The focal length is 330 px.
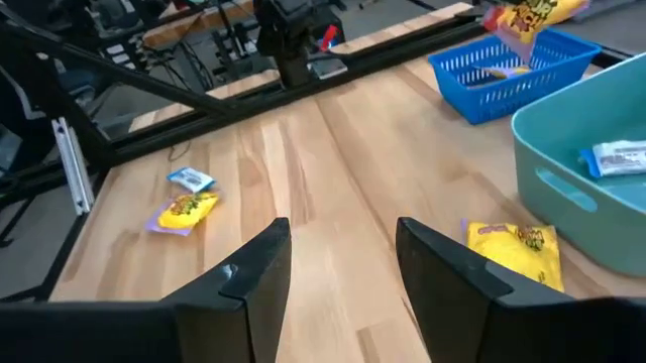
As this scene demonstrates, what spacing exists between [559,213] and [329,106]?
13.96 inches

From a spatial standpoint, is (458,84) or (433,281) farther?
(458,84)

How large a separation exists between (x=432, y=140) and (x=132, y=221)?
400 millimetres

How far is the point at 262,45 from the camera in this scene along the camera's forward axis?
529 millimetres

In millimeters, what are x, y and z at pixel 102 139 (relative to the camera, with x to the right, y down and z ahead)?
(-364, -67, 544)

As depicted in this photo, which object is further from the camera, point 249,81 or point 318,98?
point 249,81

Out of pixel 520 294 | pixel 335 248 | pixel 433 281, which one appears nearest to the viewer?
pixel 520 294

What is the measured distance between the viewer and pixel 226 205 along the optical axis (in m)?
0.41

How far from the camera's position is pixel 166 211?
1.326ft

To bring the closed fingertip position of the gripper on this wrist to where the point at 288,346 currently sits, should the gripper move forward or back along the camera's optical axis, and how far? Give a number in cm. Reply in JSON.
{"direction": "forward", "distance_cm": 15.0}

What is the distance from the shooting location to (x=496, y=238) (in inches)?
10.18

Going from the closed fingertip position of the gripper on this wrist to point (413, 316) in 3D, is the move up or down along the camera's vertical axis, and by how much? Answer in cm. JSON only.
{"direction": "down", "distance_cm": 8.6}

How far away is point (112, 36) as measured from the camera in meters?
1.49

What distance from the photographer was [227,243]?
1.179 ft

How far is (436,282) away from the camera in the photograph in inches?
3.15

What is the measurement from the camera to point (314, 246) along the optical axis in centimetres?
32.6

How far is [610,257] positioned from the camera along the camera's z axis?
226mm

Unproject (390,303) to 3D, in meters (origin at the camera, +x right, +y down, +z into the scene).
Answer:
(0.056, 0.099, 0.263)

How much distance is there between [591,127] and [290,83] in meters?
0.42

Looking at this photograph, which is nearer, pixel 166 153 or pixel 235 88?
pixel 166 153

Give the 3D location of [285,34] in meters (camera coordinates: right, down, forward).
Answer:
(-0.054, -0.220, 0.497)

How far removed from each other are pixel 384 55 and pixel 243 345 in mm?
586

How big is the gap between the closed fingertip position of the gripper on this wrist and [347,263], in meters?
0.20

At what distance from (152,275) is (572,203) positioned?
0.39m

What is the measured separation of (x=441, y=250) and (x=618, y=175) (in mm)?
312

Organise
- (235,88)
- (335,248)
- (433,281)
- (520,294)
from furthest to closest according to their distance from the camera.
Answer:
1. (235,88)
2. (335,248)
3. (433,281)
4. (520,294)

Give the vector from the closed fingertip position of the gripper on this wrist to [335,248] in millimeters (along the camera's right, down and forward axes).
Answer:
(4, 48, 208)
